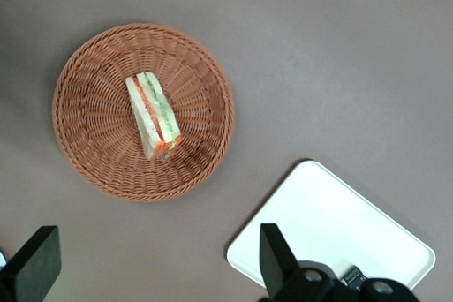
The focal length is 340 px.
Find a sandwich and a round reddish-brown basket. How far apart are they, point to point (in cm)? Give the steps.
Sandwich: pixel (152, 116), depth ≈ 50.7 cm
Round reddish-brown basket: pixel (94, 121), depth ≈ 59.5 cm
Offset across the image ≈ 11.4 cm
Depth offset = 59.5 - 50.7 = 8.8 cm
Straight-line distance = √(offset across the image² + depth offset²) = √(11.4² + 8.8²) = 14.4 cm
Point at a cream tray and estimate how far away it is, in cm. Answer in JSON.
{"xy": [328, 222], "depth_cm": 67.1}
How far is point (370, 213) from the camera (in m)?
0.67
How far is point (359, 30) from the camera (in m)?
0.60
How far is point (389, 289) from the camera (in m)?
0.09
